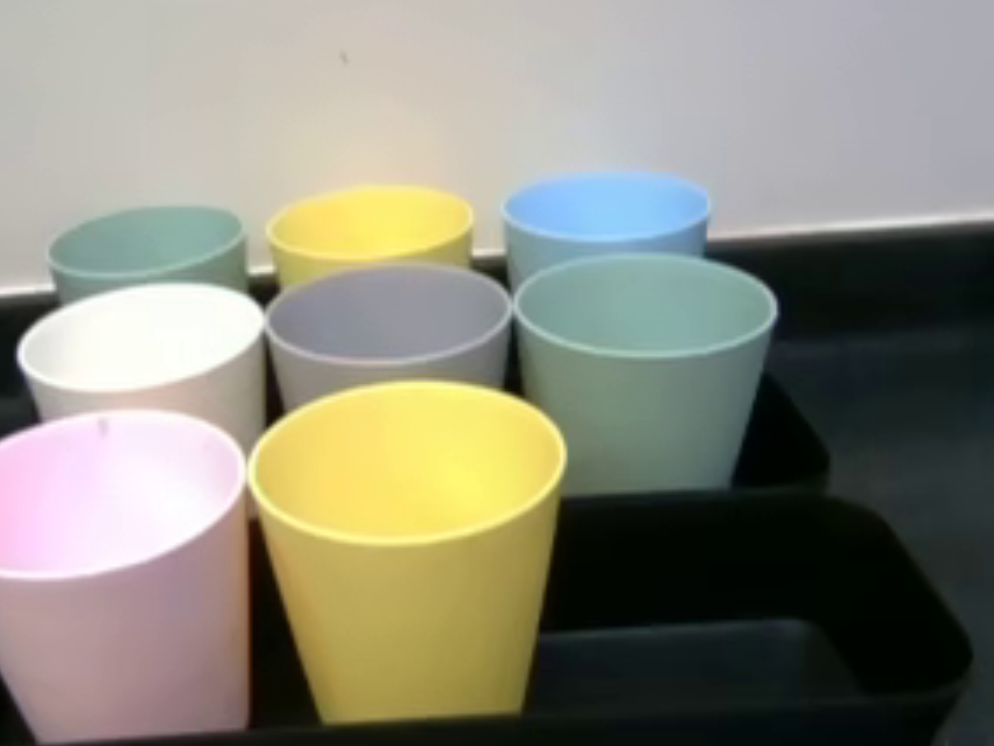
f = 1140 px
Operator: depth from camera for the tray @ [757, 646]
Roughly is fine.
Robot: Around 35cm.
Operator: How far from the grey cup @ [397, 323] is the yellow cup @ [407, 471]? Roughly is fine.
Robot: Around 9cm.
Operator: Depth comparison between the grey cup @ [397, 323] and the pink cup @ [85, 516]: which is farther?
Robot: The grey cup.
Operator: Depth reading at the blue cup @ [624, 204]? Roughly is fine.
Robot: Around 46cm.
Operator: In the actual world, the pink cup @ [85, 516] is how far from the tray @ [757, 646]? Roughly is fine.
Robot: Around 20cm.
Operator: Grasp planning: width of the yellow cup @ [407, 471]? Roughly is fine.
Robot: Around 7cm.
